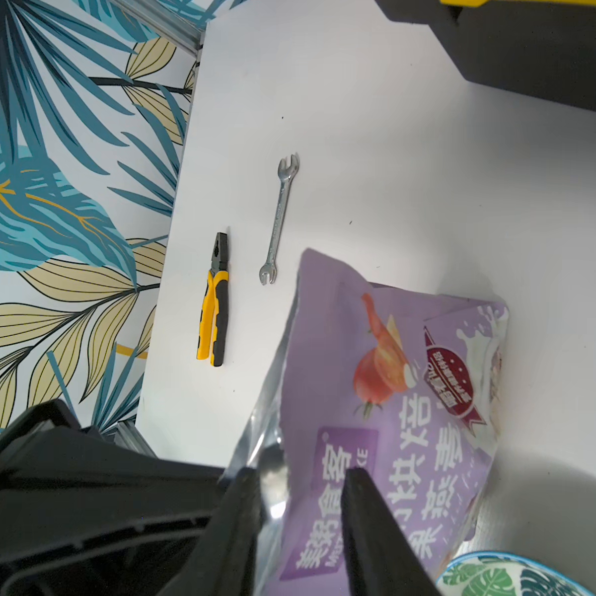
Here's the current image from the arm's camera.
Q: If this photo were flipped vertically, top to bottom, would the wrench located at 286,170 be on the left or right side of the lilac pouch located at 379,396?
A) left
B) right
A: A
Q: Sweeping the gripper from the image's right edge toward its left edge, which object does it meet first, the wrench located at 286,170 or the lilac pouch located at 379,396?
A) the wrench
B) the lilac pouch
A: B
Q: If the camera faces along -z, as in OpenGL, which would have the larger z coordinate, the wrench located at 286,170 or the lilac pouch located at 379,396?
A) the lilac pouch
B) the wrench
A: A
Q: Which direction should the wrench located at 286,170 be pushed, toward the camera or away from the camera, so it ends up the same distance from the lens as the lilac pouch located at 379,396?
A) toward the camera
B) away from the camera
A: A
